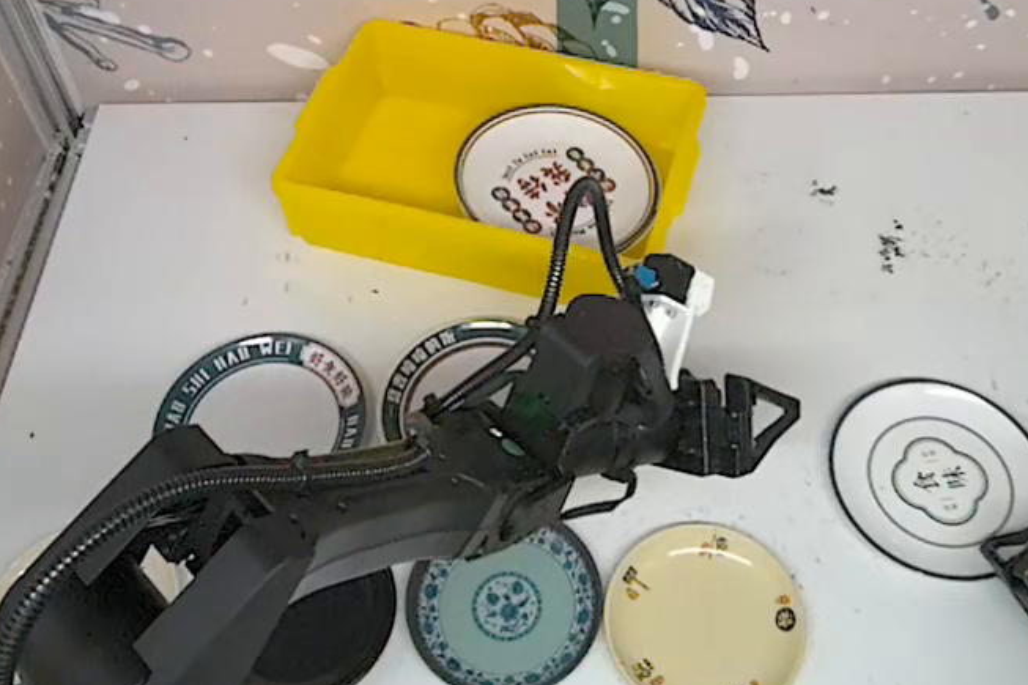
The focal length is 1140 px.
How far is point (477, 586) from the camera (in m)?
0.896
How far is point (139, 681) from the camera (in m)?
0.461
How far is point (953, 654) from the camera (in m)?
0.875
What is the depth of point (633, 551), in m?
0.902
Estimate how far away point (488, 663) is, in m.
0.855
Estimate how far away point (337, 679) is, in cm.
83.8
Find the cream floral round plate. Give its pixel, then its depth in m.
(707, 618), 0.875 m
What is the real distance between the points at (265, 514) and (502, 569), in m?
0.437
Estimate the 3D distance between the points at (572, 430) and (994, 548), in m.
0.391
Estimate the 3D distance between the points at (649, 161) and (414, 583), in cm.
47.8
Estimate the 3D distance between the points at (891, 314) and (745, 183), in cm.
19.8
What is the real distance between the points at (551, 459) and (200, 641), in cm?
28.0
